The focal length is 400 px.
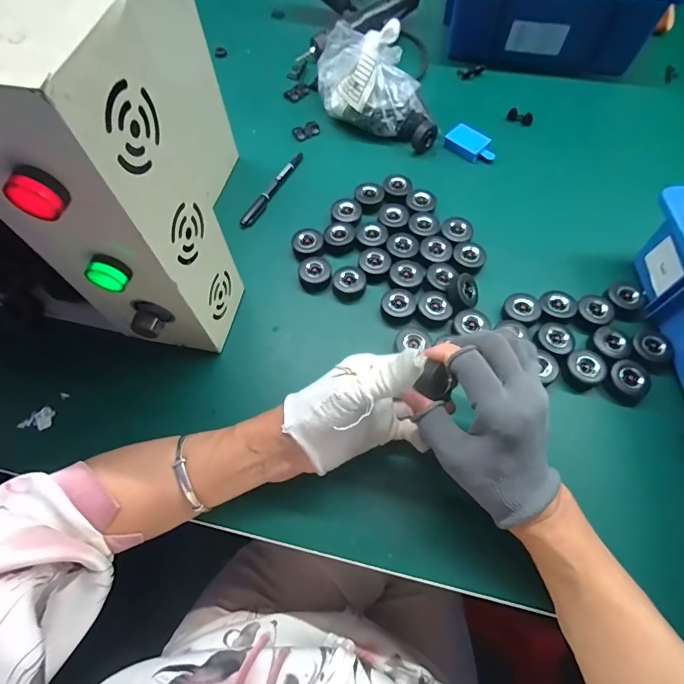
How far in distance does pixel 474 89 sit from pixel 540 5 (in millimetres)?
124

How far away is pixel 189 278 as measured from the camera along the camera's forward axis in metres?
0.33

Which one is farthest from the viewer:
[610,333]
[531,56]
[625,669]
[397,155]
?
[531,56]

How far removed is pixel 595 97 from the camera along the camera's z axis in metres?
0.60

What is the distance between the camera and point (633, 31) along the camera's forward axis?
21.78 inches

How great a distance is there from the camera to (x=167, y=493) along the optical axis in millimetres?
308

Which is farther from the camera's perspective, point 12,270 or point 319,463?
point 12,270

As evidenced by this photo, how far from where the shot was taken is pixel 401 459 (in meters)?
0.36

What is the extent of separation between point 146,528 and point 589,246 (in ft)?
1.84

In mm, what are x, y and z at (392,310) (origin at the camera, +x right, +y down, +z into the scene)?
(54, -34, 429)

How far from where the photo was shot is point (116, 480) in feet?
0.99

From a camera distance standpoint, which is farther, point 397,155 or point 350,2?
point 350,2

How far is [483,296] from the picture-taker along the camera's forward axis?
1.547 feet

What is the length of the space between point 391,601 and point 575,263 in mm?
469

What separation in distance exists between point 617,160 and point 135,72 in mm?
598

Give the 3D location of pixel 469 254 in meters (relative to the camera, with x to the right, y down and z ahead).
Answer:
(0.146, -0.100, 0.460)

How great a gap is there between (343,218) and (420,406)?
0.901ft

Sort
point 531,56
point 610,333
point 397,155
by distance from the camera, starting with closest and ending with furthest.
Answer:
point 610,333 < point 397,155 < point 531,56

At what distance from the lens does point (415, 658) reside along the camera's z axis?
41.4 centimetres

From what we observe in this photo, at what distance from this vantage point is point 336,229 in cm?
47.5

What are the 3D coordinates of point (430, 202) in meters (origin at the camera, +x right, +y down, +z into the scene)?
(0.110, -0.172, 0.496)

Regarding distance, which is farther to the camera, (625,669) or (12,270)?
(12,270)

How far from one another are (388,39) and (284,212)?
0.26 metres
